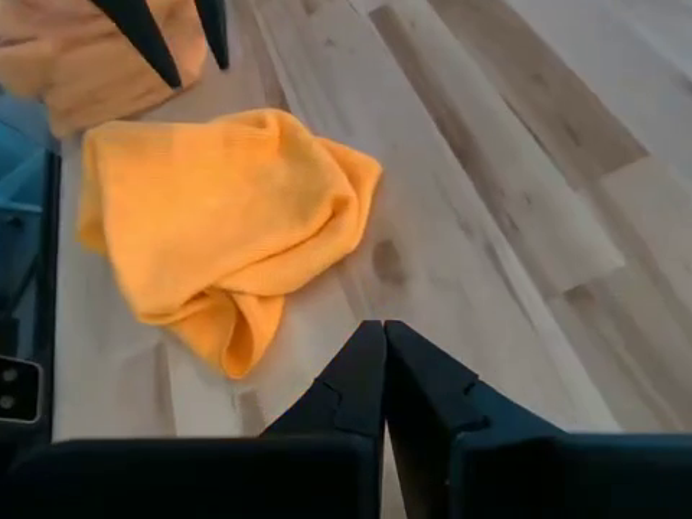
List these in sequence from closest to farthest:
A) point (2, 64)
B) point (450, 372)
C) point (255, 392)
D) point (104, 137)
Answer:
point (450, 372) < point (255, 392) < point (104, 137) < point (2, 64)

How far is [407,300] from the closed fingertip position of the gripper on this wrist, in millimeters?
157

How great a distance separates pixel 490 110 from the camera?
0.987 ft

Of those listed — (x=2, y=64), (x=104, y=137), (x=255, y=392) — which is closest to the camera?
(x=255, y=392)

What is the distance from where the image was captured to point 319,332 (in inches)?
10.81

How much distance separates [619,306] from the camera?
8.87 inches

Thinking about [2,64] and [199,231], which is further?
[2,64]

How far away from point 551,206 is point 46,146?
0.455 metres

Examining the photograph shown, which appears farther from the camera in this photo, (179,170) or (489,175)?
(179,170)

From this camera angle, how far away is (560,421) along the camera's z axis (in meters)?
0.213

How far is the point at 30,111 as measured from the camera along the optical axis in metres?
0.416

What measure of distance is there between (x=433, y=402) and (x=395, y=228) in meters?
0.224

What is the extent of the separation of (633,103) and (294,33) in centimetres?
27.4

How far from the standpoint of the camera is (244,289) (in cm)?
27.4

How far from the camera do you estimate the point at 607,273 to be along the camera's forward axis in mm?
234

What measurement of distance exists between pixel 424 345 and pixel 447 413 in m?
0.027

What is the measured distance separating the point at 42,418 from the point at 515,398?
299 mm

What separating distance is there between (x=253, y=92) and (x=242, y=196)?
13.2 centimetres

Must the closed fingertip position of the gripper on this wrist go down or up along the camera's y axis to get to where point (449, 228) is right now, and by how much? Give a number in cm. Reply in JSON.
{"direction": "up", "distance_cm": 3.7}

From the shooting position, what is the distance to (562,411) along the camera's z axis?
0.703 ft

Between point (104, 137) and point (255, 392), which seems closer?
point (255, 392)

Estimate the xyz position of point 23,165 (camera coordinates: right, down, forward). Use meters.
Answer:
(-1.224, -0.359, 1.750)

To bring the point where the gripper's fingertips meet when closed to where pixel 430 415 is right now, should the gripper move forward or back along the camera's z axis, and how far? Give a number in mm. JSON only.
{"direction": "back", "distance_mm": 42}

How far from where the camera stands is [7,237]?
5.466 ft

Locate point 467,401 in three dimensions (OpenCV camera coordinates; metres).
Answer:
(0.018, 0.020, 0.068)

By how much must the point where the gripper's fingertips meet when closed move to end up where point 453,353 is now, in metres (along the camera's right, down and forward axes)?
(0.046, 0.030, 0.133)

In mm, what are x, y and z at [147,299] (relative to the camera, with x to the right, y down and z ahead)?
(-119, 24, 278)
